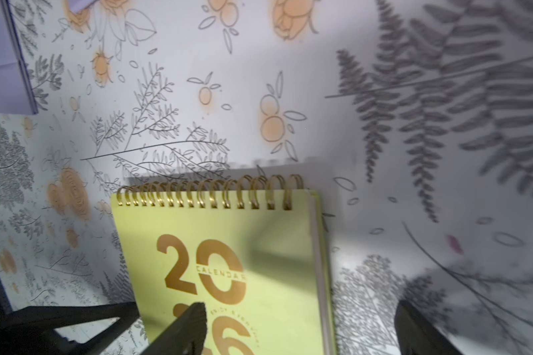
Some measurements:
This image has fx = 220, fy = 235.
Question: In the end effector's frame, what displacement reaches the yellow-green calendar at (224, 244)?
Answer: left 3.9cm; up 1.1cm; forward 2.9cm

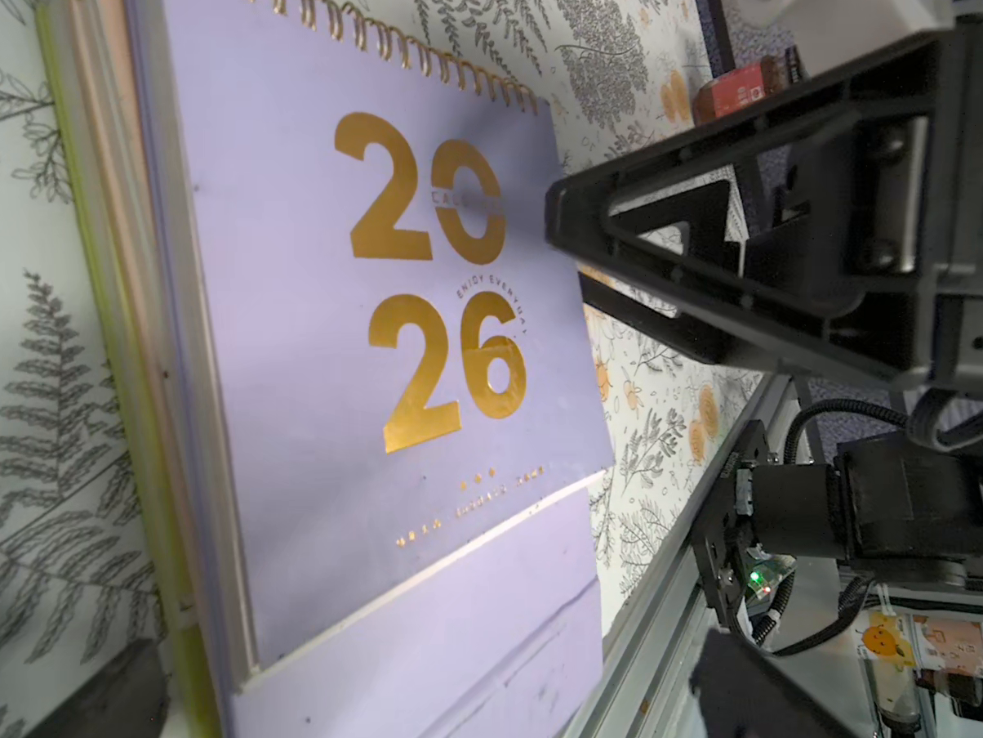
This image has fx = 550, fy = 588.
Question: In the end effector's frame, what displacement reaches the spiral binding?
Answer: left 1.0cm; up 9.0cm; forward 10.9cm

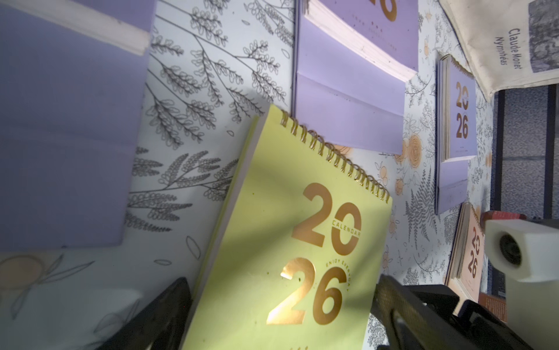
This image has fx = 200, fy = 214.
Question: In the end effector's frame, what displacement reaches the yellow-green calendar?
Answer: right 0.1cm; down 2.3cm; forward 1.2cm

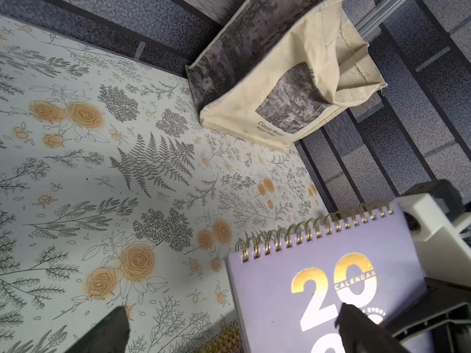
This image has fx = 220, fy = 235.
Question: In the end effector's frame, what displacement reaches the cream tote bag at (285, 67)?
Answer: right 10.6cm; up 9.9cm; forward 42.3cm

